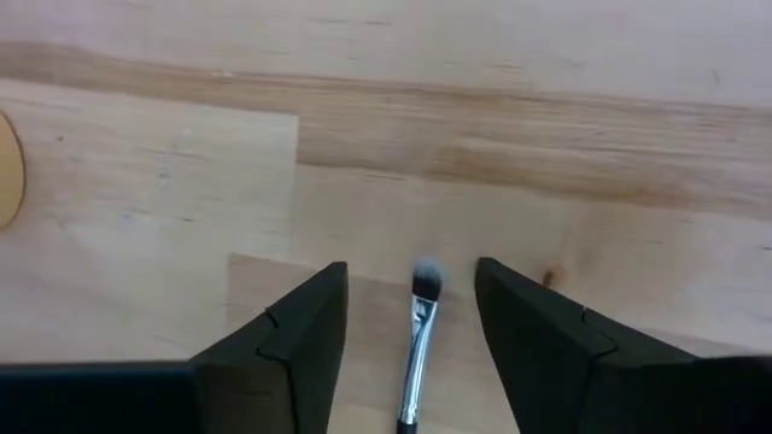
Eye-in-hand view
What is the current distance between the fingertips and the brush at pixel 420,344?
Answer:
Estimated at 2 centimeters.
